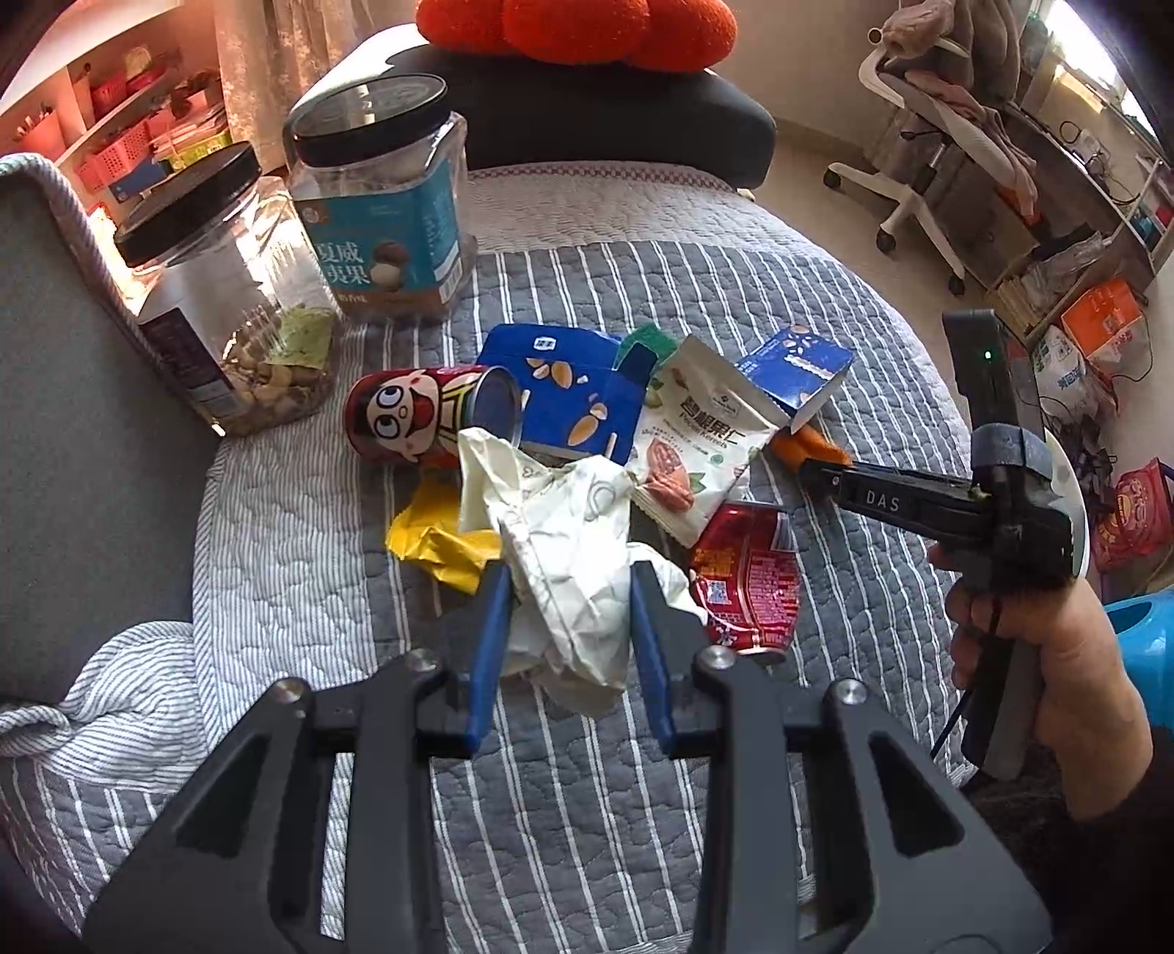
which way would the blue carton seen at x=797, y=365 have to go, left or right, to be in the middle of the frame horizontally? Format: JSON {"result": "left"}
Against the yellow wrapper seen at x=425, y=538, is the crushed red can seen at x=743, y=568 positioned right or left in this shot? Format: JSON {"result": "right"}
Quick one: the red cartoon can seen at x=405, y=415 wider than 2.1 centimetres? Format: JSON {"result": true}
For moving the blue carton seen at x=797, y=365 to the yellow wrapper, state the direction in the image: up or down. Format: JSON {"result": "down"}
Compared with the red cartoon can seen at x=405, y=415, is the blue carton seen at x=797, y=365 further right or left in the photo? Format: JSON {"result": "right"}
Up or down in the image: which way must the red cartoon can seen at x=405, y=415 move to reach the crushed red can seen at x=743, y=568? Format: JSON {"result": "down"}
